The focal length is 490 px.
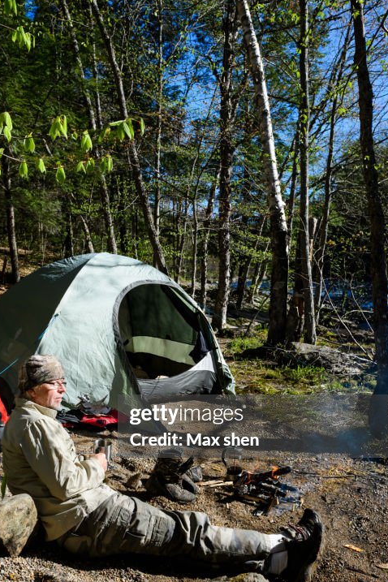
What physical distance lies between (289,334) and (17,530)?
22.2 feet

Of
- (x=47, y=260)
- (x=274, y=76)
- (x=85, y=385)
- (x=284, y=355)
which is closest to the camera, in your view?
(x=85, y=385)

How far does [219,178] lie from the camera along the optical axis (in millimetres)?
11254

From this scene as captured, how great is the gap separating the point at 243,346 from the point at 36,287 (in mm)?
4753

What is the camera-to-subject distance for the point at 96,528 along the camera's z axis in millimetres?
2797

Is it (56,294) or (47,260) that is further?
(47,260)

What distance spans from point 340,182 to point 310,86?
2377mm

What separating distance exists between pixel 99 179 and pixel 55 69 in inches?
112

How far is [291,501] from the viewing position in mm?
4162

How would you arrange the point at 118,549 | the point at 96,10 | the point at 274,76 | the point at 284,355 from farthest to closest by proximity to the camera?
1. the point at 274,76
2. the point at 96,10
3. the point at 284,355
4. the point at 118,549

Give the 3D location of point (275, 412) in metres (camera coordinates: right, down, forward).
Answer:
(1.04, 1.57, 6.32)

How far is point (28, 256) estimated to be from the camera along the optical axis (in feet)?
74.5

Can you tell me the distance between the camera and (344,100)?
11.4 meters

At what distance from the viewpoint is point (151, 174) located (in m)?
13.7

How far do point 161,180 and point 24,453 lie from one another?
10026mm

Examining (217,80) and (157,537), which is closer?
(157,537)

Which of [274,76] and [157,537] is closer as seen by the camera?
[157,537]

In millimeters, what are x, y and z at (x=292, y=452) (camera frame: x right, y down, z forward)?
(1056, 1737, 5293)

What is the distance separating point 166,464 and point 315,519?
4.41ft

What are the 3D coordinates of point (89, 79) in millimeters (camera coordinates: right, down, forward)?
(-2595, -5258, 11947)

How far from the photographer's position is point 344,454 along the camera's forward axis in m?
5.17

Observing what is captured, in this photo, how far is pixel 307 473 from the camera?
4.75 m

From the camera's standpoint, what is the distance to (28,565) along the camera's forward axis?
8.56ft
